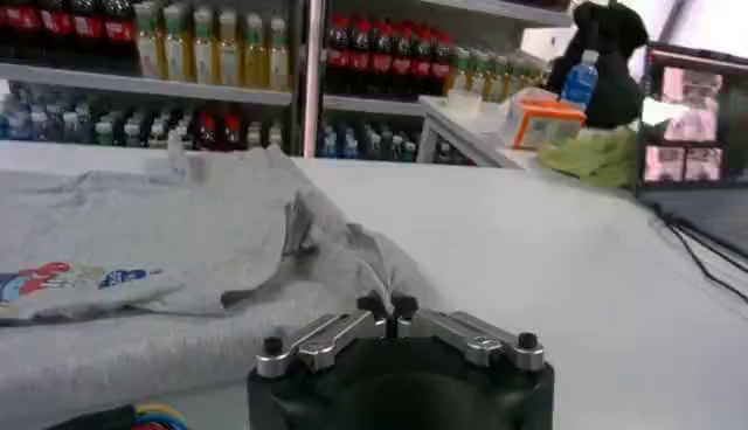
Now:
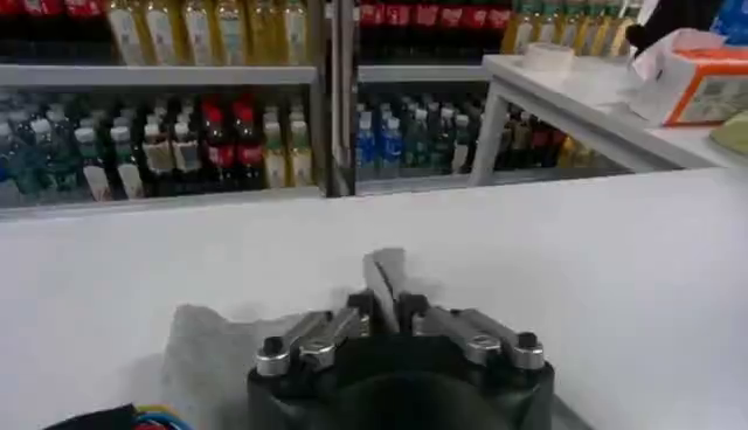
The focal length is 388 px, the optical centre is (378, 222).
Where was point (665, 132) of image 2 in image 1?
[513, 152]
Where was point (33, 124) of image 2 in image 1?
[64, 115]
